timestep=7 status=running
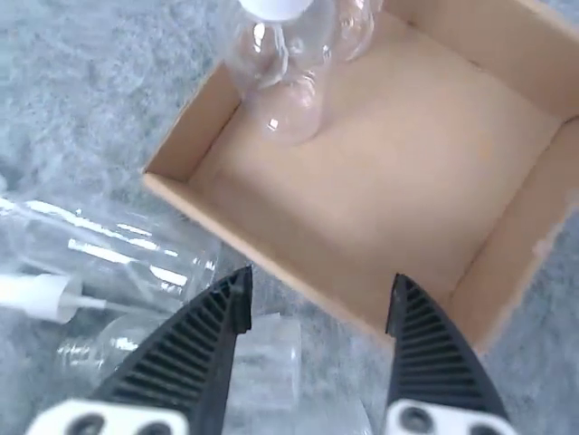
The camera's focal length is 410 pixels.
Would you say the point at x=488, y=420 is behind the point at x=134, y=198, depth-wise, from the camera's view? no
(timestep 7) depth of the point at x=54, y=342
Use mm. 224 mm
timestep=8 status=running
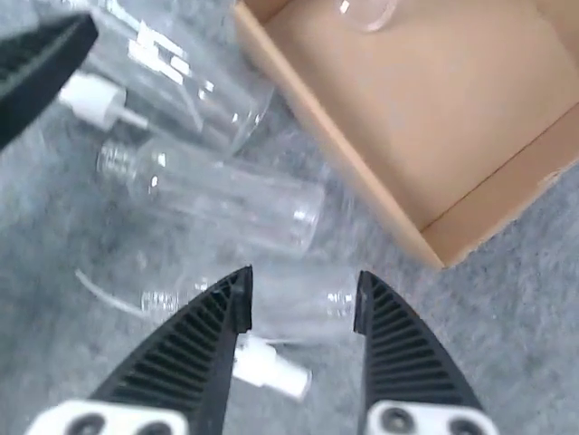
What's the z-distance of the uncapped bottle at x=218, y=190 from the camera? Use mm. 243 mm
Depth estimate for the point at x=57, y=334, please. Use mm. 242 mm
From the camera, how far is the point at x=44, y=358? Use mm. 243 mm
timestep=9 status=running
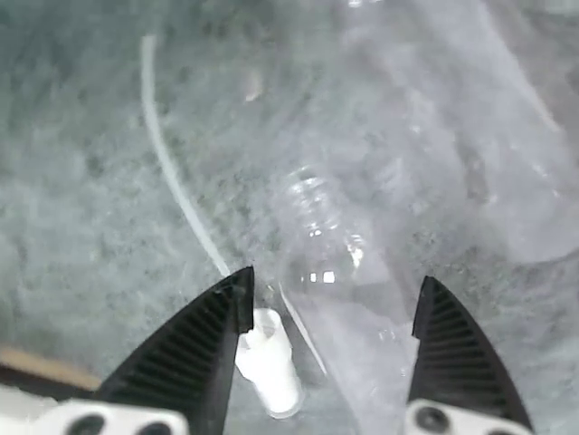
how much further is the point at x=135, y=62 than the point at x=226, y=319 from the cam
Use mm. 22 mm
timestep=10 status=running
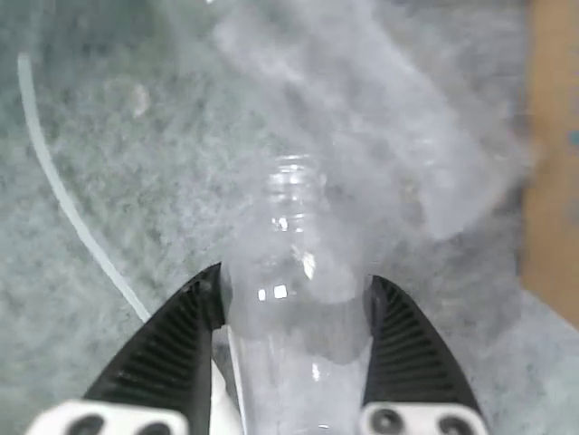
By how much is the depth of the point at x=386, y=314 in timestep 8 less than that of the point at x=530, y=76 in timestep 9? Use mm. 21 mm
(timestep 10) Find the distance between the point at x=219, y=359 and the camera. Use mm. 154 mm
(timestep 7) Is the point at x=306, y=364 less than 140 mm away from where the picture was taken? no
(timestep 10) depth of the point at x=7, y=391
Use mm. 159 mm
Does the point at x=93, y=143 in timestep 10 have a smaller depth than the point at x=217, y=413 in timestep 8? no
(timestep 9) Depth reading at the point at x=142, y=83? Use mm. 132 mm
